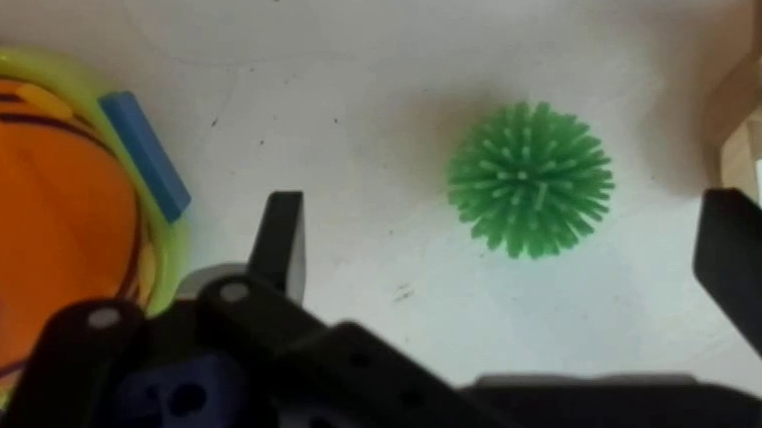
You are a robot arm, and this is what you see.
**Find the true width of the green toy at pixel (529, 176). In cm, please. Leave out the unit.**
4

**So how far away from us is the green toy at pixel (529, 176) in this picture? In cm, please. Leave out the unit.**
17

